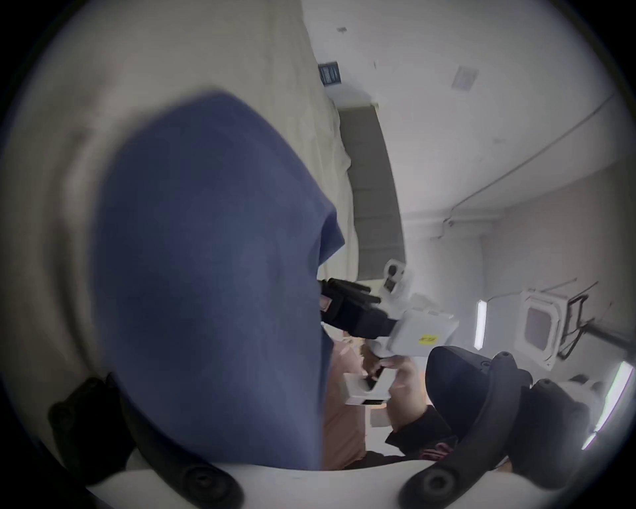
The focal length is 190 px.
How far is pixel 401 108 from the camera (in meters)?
1.060

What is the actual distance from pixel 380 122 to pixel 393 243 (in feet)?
3.549

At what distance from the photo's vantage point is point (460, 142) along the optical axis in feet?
4.433

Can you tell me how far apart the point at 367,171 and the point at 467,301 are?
434.2 centimetres

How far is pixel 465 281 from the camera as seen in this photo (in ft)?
11.472

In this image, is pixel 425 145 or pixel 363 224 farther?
pixel 425 145

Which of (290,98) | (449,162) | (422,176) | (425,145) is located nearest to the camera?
(290,98)

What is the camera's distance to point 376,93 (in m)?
0.947

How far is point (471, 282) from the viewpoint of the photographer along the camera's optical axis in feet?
11.368

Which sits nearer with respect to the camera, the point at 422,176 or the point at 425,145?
the point at 425,145

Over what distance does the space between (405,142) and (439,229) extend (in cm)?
298.3

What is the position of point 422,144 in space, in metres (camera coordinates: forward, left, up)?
(1.478, -1.035, 1.099)

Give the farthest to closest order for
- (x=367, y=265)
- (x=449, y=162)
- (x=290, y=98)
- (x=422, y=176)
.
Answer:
(x=422, y=176) → (x=449, y=162) → (x=367, y=265) → (x=290, y=98)

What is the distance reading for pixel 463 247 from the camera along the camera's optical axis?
3.573 meters

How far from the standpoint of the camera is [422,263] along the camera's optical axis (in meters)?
3.717

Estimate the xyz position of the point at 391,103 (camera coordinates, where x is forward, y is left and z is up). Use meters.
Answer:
(1.030, -0.535, 1.118)

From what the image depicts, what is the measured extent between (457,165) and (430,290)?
9.051ft

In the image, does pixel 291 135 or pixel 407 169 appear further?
pixel 407 169

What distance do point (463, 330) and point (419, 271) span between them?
1.928 meters

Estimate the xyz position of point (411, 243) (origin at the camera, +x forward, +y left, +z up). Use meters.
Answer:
(3.783, -2.032, 0.257)

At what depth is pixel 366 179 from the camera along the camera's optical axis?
3.131 ft

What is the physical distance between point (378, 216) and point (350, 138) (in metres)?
0.512

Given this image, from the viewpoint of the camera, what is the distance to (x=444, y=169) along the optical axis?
1.874 meters
